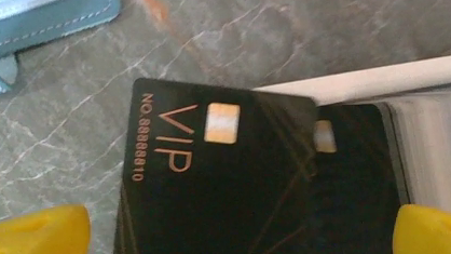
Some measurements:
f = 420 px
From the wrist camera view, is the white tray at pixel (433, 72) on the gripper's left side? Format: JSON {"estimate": false}
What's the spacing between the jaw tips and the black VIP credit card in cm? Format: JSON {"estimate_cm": 2.9}
